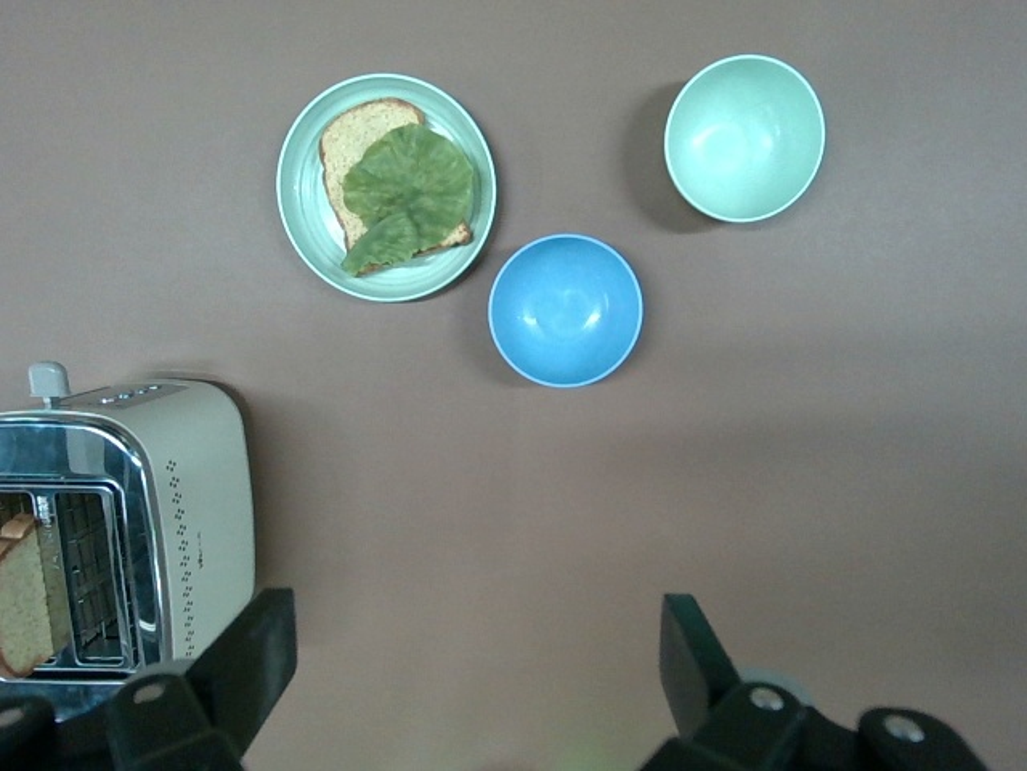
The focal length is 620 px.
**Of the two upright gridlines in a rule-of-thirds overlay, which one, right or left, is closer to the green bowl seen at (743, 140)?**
Right.

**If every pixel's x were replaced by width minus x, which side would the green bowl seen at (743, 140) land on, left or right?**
Left.

